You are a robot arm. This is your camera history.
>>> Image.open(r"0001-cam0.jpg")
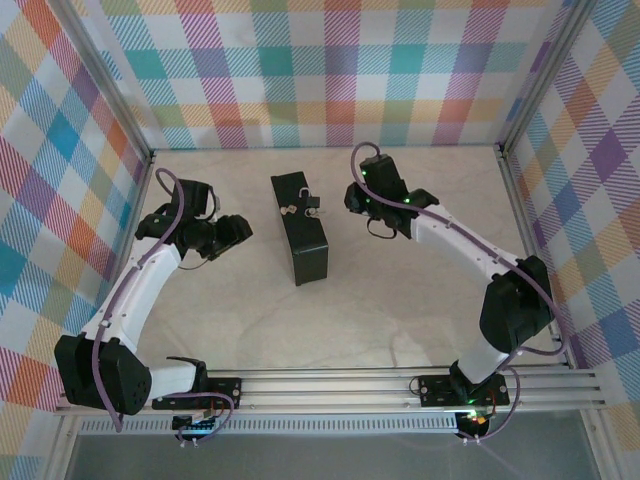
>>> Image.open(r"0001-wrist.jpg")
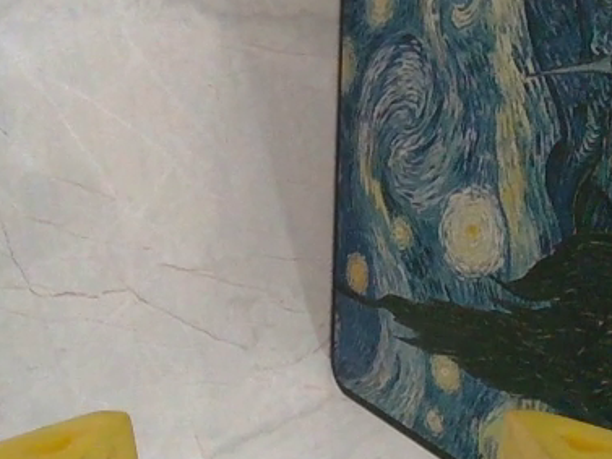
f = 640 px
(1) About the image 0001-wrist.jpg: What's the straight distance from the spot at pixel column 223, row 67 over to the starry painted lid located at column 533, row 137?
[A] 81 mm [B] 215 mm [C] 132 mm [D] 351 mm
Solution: C
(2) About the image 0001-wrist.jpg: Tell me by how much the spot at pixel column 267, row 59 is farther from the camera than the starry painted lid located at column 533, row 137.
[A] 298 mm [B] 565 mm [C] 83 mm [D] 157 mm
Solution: C
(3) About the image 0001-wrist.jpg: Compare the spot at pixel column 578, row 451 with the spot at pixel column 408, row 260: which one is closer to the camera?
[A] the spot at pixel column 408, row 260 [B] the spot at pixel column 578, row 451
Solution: B
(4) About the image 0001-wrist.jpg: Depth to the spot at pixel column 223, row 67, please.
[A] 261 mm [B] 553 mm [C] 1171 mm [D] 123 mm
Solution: A
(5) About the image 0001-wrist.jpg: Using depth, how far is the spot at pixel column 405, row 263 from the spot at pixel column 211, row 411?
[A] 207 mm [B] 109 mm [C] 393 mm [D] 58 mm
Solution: B
